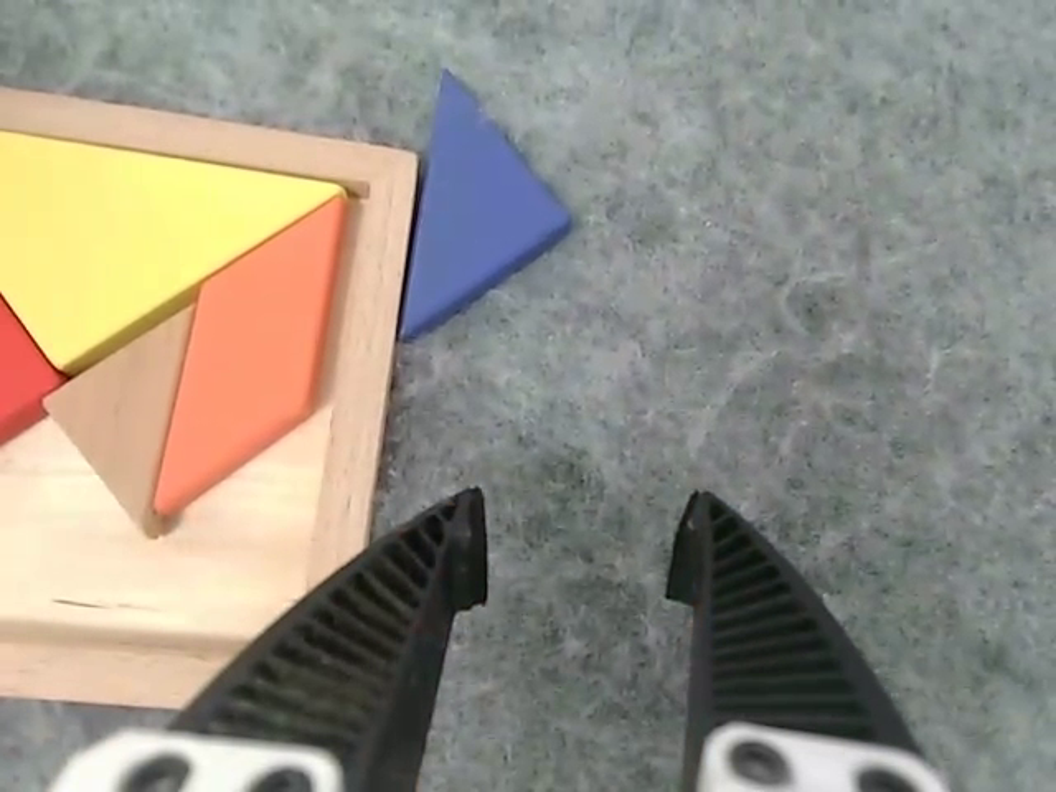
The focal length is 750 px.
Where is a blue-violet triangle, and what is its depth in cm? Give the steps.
Position in the image: (469, 207)
Edge pixels: (420, 204), (568, 229)
Size in the image = sqrt((568 - 420)^2 + (229 - 204)^2) = 150 px
Real size ≈ 3.4 cm
Depth = focal length * real size / size in the image = 750 * 3.4 / 150 = 17.0 cm
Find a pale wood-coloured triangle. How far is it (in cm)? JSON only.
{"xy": [124, 421], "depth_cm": 14.9}
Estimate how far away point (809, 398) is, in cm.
17.7
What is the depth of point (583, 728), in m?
0.155
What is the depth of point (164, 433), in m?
0.149
